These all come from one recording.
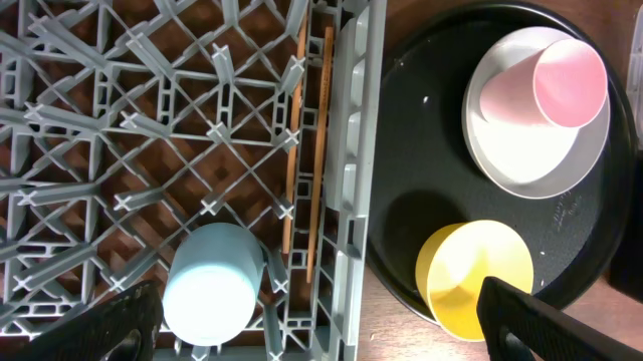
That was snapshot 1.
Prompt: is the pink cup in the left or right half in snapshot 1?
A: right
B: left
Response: A: right

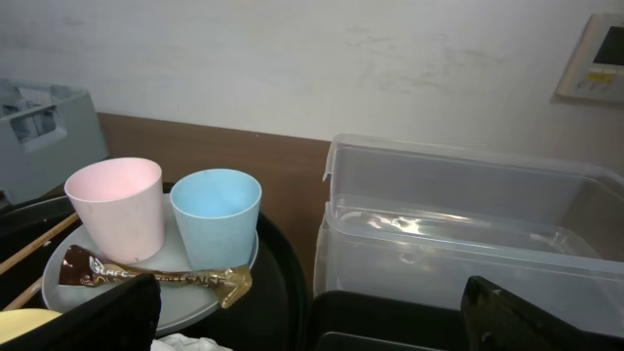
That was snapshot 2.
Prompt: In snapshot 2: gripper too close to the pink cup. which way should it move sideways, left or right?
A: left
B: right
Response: B: right

